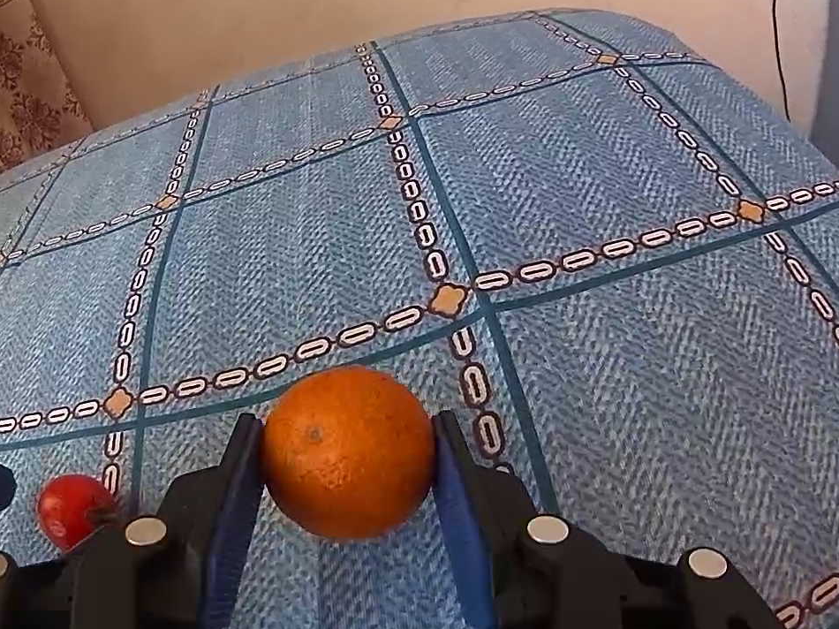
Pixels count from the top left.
[request] If you're looking at the orange at (349, 441) in the image and want to look at the small red tomato at (74, 501) next, which way do you shift your gaze, left or right?
A) right
B) left
[reply] B
[request] In this frame rotated by 180 degrees, is the small red tomato at (74, 501) to the left or right of the orange at (349, 441)?
A) left
B) right
[reply] B
